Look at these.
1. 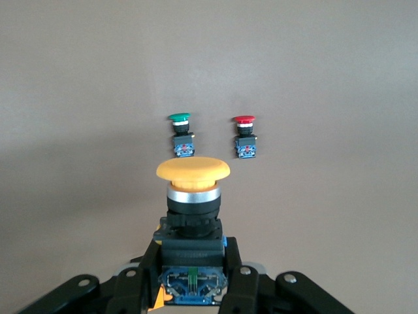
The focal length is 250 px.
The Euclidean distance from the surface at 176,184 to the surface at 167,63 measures 36 centimetres.
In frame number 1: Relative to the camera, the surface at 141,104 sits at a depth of 46 centimetres.
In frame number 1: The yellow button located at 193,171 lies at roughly 14 centimetres from the camera.
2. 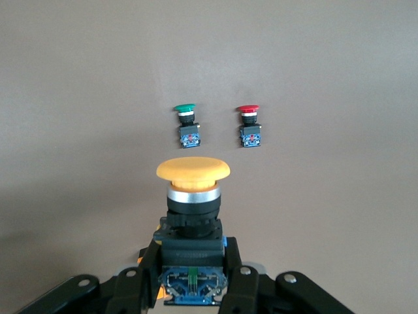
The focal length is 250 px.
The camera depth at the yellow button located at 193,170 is 14 centimetres.
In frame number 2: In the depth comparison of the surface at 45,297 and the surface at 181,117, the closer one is the surface at 45,297.
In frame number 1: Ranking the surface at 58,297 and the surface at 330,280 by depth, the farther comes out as the surface at 330,280.
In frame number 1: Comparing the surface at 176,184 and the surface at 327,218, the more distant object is the surface at 327,218.
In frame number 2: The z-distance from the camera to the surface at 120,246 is 51 centimetres.
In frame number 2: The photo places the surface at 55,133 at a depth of 45 centimetres.
